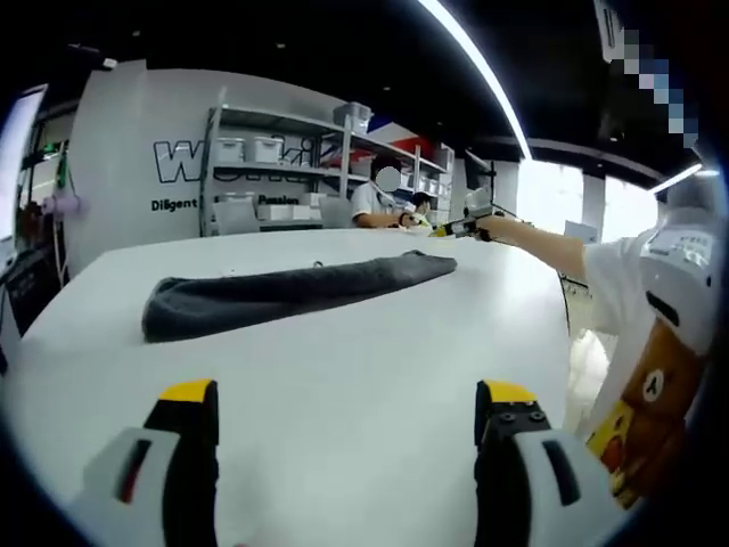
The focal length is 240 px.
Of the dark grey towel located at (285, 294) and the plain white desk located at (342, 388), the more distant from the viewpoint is the dark grey towel.
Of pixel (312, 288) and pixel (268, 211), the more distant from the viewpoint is pixel (268, 211).
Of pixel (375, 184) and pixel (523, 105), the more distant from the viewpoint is pixel (523, 105).
